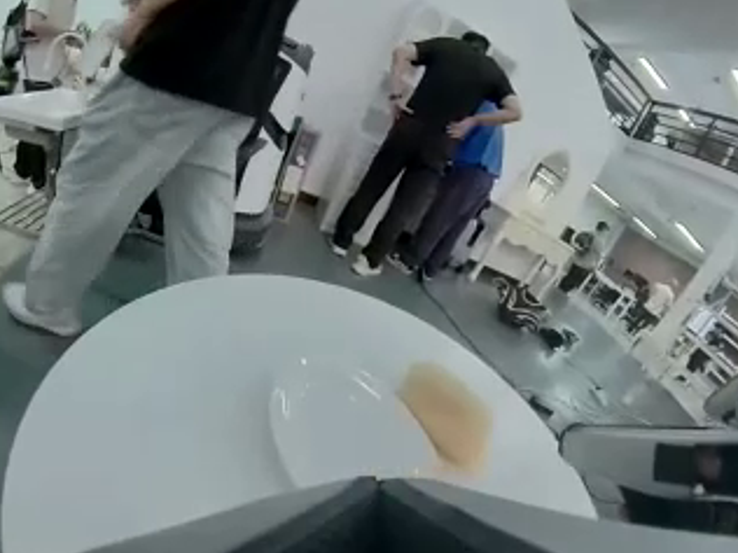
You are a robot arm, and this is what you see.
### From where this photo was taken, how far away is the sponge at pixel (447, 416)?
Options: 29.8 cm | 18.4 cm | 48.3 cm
29.8 cm

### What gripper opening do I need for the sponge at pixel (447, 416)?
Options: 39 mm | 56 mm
56 mm

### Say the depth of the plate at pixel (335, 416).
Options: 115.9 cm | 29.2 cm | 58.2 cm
29.2 cm

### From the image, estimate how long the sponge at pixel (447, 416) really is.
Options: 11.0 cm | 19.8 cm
11.0 cm

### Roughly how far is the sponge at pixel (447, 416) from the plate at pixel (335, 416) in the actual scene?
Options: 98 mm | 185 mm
98 mm

